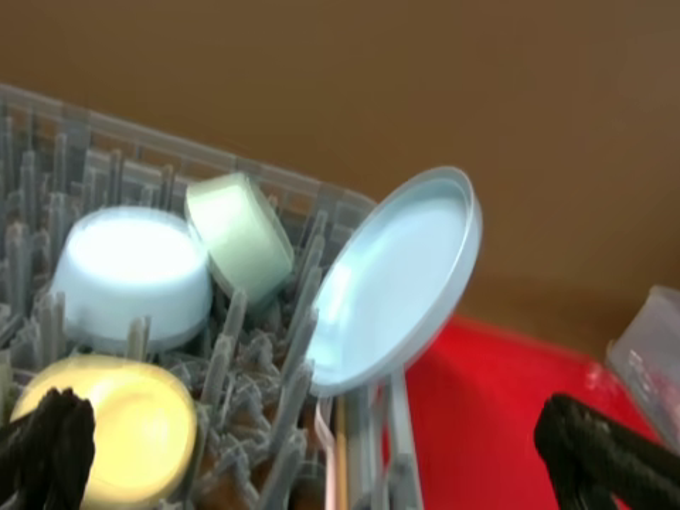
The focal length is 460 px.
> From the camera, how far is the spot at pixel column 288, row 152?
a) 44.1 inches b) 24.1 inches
b) 24.1 inches
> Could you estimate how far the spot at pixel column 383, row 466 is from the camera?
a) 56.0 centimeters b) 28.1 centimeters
b) 28.1 centimeters
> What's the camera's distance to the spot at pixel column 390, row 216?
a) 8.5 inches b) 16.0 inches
b) 16.0 inches
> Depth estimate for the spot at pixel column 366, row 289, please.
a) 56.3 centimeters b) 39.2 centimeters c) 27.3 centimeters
b) 39.2 centimeters
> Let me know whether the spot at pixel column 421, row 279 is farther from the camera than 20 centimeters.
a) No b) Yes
b) Yes
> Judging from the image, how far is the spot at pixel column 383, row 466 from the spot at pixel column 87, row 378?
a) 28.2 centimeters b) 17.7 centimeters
b) 17.7 centimeters
